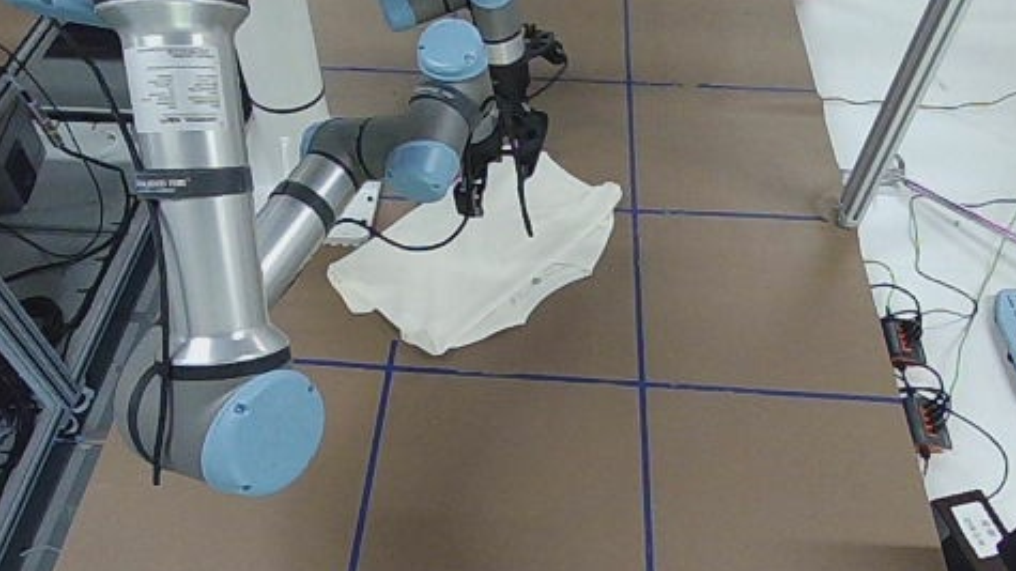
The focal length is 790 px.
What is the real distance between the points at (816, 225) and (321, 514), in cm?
101.0
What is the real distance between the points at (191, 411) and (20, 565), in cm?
163.1
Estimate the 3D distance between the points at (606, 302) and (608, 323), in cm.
4.7
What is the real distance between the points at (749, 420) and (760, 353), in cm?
13.3
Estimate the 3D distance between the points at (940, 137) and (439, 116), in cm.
140.2
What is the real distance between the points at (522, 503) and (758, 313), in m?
0.536
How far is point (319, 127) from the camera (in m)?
0.961
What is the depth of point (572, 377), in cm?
124.4
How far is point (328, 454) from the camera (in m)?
1.158
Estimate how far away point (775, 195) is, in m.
1.493
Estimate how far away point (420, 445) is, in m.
1.167
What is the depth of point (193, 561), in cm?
106.2
